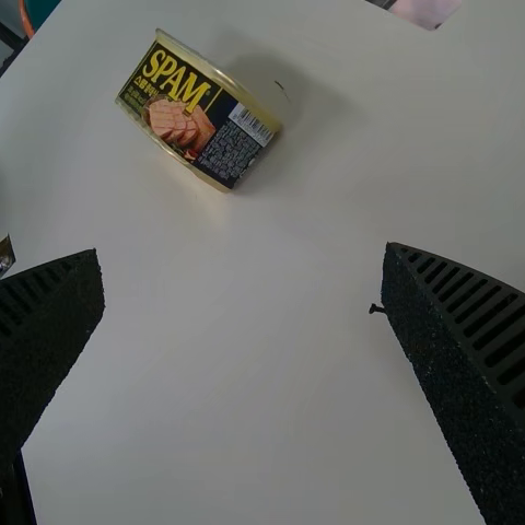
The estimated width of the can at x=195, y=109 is 49 millimetres.
